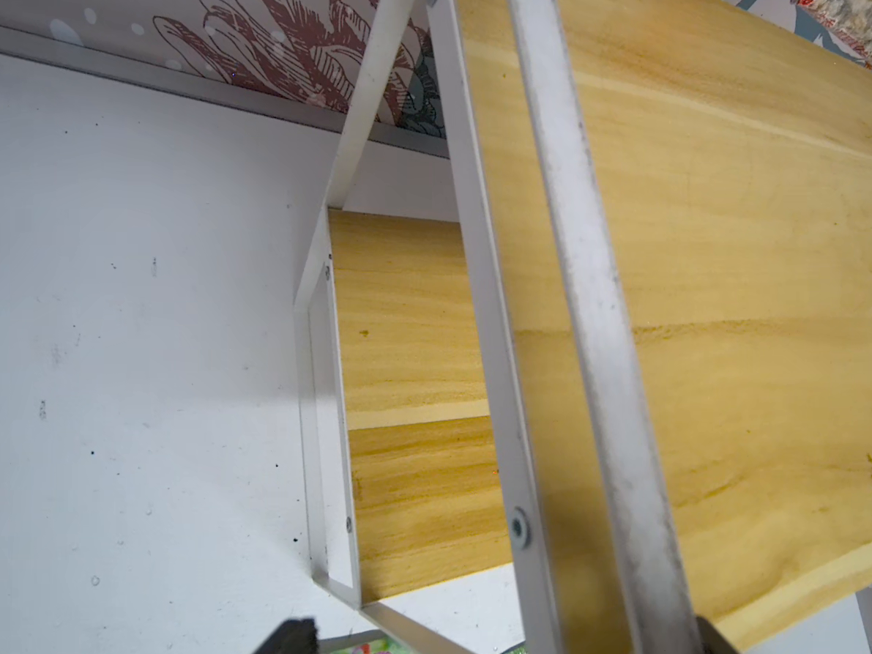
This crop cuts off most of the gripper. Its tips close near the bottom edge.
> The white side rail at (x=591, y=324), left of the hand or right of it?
Right
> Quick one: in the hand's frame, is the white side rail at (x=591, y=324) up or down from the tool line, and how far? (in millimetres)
Up 56mm
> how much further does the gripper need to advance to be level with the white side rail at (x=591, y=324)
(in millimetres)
13mm
